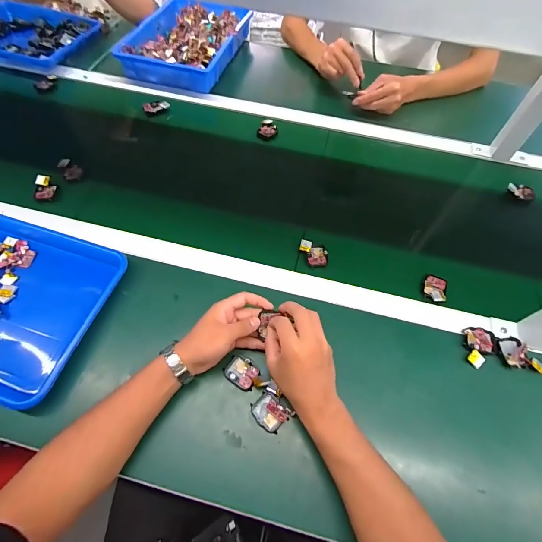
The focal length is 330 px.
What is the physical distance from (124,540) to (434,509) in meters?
0.487

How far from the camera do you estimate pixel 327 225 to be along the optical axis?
0.917m

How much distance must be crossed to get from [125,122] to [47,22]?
0.946ft

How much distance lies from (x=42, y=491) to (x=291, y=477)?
0.892 ft

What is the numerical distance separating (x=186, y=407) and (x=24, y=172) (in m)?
0.659

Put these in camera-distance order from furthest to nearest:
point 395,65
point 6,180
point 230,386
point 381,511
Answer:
point 395,65
point 6,180
point 230,386
point 381,511

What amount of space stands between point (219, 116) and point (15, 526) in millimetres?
771

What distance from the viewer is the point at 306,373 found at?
382mm

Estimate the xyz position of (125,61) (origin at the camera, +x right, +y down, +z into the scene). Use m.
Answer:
(-0.334, -0.481, 0.752)

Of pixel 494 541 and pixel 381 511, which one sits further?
pixel 494 541

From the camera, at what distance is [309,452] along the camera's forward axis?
1.365 ft

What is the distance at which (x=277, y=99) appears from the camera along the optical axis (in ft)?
3.003

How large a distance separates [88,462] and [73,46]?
0.939m

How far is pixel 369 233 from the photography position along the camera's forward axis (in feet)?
3.031

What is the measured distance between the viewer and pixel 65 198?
0.617 metres

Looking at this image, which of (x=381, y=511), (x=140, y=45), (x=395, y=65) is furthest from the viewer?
(x=395, y=65)

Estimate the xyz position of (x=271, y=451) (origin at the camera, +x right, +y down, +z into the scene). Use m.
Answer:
(0.000, 0.231, 0.419)

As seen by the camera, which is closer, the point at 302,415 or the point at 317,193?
the point at 302,415

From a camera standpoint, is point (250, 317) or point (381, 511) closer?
point (381, 511)

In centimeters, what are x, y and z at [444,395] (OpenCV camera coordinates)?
(25.6, 18.3, 48.1)

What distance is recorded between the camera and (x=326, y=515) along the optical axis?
381 millimetres

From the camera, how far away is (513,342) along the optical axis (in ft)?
1.604

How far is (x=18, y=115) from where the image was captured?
75.9cm
